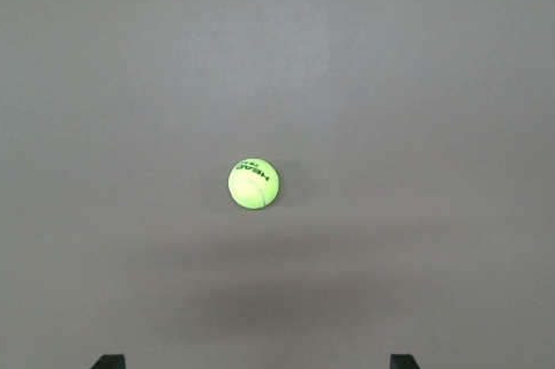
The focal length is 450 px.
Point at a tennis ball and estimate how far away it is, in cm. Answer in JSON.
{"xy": [254, 179], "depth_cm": 57.1}
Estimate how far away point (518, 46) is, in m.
0.60
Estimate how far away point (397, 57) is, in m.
0.60
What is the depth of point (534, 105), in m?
0.61
